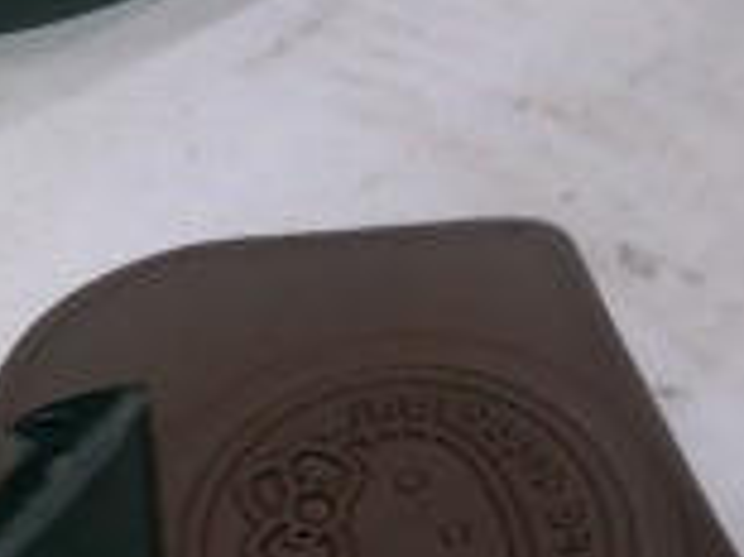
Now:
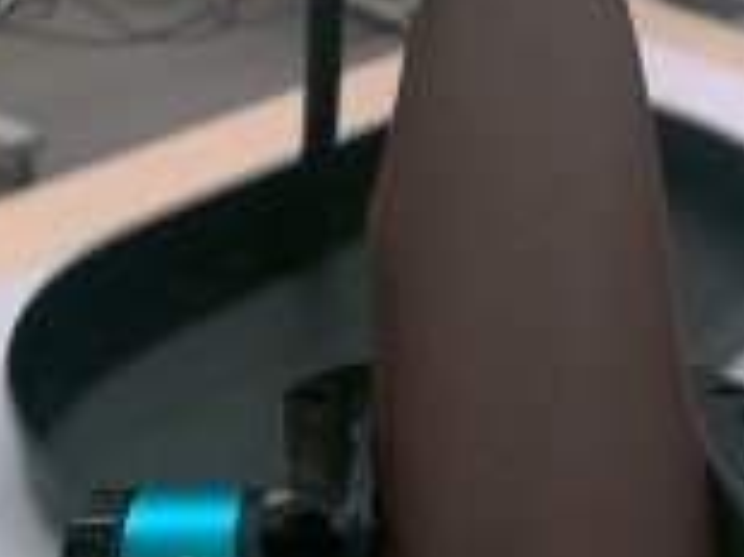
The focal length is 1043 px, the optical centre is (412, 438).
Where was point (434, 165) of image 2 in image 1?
out of view
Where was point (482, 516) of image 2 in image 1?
moved
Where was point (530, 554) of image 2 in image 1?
moved
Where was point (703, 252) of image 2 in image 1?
out of view
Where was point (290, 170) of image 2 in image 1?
out of view
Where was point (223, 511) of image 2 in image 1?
on the gripper
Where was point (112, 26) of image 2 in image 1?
out of view
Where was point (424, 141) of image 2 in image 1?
out of view
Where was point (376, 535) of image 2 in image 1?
on the gripper
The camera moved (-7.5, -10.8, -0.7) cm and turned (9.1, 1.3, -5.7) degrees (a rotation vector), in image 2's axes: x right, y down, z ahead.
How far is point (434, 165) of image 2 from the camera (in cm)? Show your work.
Match in image 1: out of view, so can't triangulate
Depth ≈ 12.1 cm
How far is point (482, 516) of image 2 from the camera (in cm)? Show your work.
Match in image 1: it moved, so can't triangulate
Depth ≈ 8.3 cm
